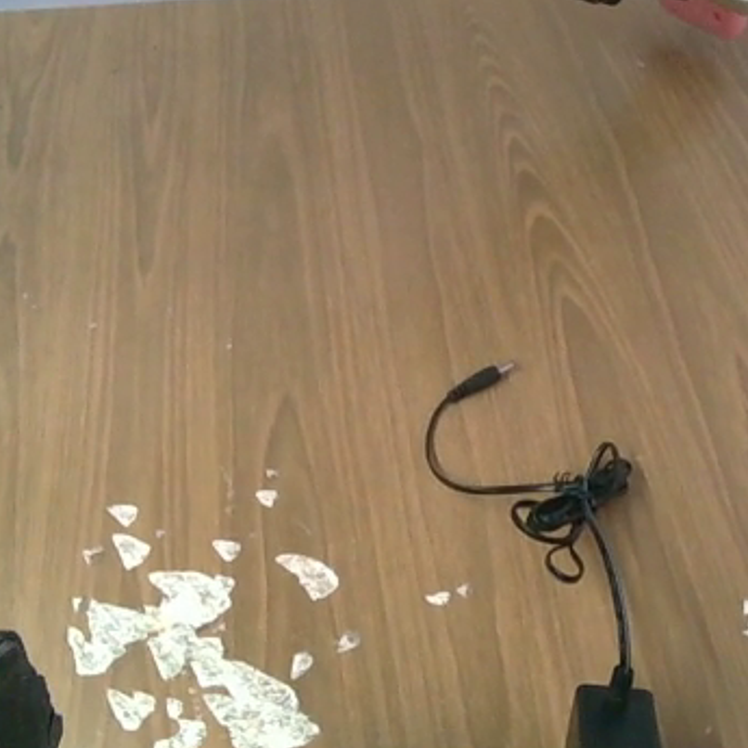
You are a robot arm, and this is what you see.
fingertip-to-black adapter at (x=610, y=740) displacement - Right by 5.1 cm; down by 14.3 cm; forward by 11.5 cm
